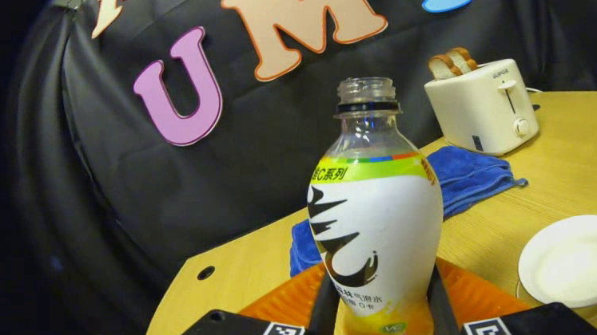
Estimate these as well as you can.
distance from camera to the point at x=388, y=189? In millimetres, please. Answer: 77 millimetres
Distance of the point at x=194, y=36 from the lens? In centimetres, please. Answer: 52.3 centimetres
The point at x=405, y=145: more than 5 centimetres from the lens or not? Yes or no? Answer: Yes
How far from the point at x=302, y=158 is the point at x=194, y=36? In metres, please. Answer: 0.442 metres
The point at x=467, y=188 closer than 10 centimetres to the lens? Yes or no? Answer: No
